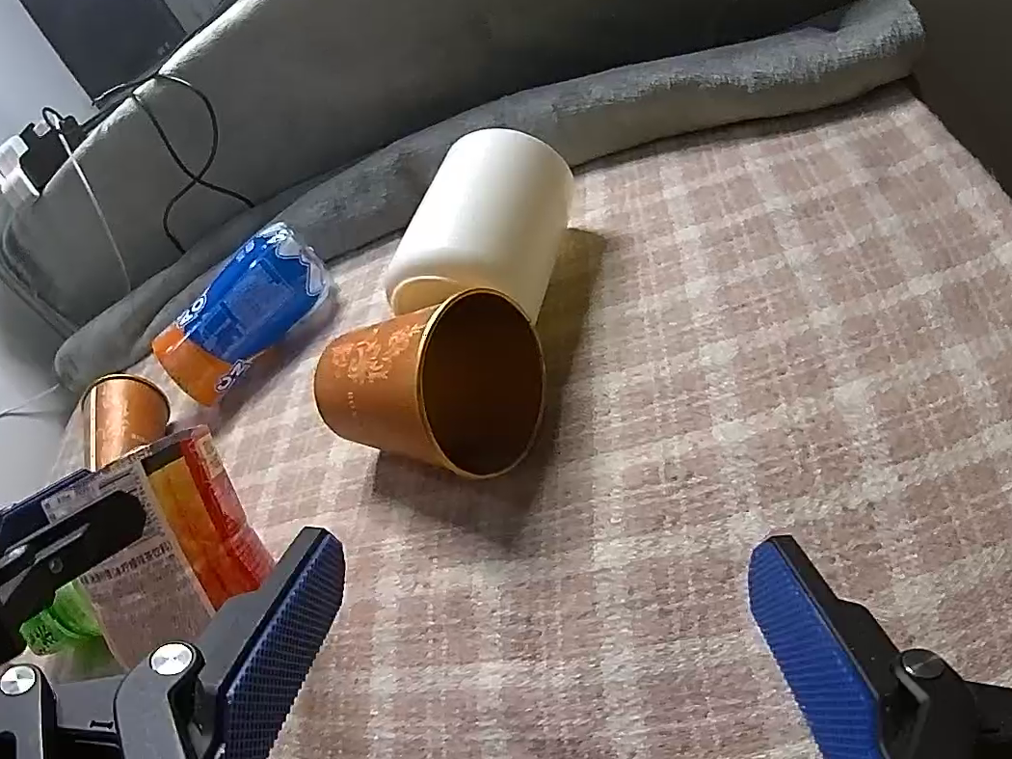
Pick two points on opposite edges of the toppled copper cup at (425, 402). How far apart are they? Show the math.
True size ≈ 9.4 cm
Opposite edges: (337, 434), (543, 360)
Apparent size = √((543 - 337)² + (434 - 360)²) = 219 px
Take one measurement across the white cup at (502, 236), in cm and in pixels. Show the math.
True size ≈ 6.8 cm
Opposite edges: (416, 210), (556, 253)
Apparent size = √((556 - 416)² + (253 - 210)²) = 146 px
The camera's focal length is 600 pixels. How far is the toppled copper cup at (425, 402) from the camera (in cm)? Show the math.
Depth = focal length · true size / apparent size = 600 · 9.4 / 219 = 25.8 cm
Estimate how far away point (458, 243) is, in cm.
23.9
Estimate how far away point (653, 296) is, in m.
0.27
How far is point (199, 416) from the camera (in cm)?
37.8
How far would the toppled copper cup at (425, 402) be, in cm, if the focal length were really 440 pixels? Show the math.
Depth = focal length · true size / apparent size = 440 · 9.4 / 219 = 18.9 cm
